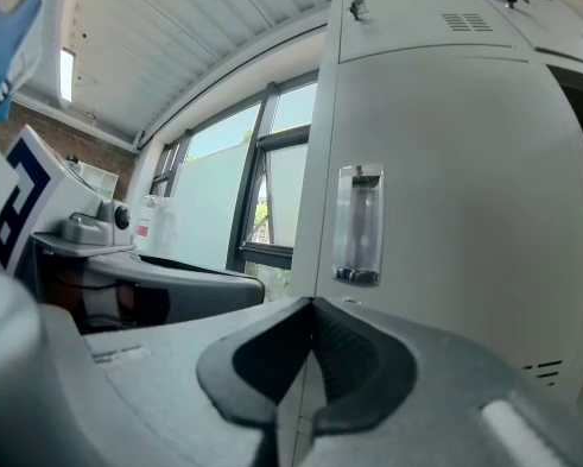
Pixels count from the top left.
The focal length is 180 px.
The camera is separated from the surface at [353, 285] by 0.145 m.
The 3D distance between the tall grey locker cabinet @ [443, 165] and the surface at [353, 285] comes to 0.128 m.
Of the tall grey locker cabinet @ [443, 165] and the surface at [190, 209], the camera is closer to the tall grey locker cabinet @ [443, 165].
The range offset of the surface at [160, 138] beyond the surface at [316, 109] is 2.502 m.
For the surface at [254, 238] versus the surface at [334, 55], closer to the camera is the surface at [334, 55].
